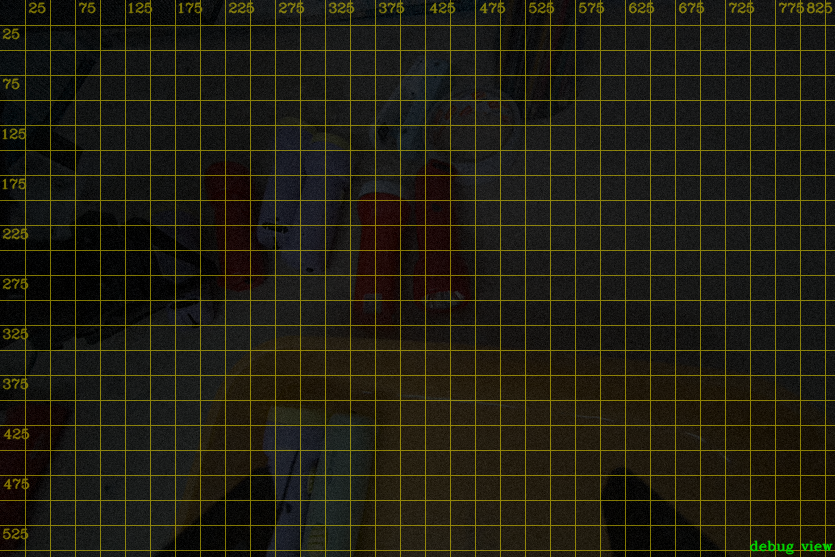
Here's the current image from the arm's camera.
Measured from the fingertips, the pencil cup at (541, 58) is 12.3 inches away.
